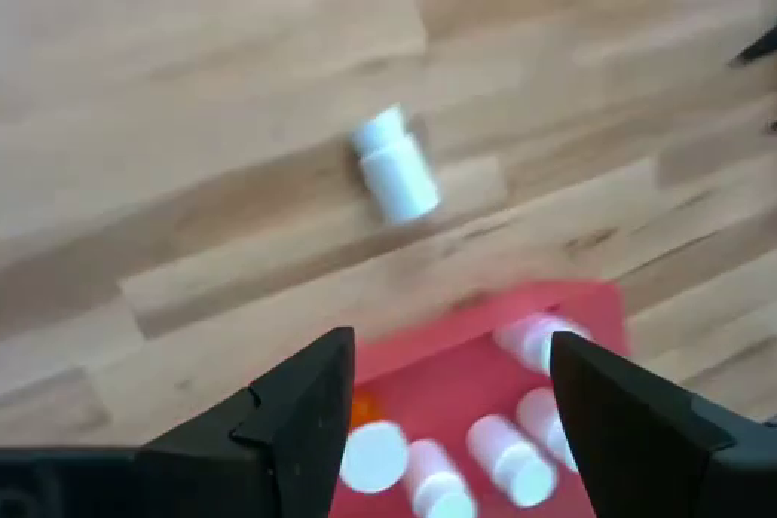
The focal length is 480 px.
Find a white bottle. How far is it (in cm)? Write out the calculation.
Location: (522, 474)
Endpoints: (473, 424), (547, 497)
Span in the image = √((547 - 473)² + (497 - 424)²) = 104 px
Actual span ≈ 7.7 cm
Depth = focal length · actual span / span in the image = 480 · 7.7 / 104 = 35.5 cm
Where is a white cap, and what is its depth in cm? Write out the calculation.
Location: (373, 466)
Endpoints: (374, 422), (374, 492)
Span in the image = 492 - 422 = 70 px
Actual span ≈ 4.6 cm
Depth = focal length · actual span / span in the image = 480 · 4.6 / 70 = 31.5 cm
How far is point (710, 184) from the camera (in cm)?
44.1
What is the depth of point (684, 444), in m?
0.062
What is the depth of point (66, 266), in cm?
29.5
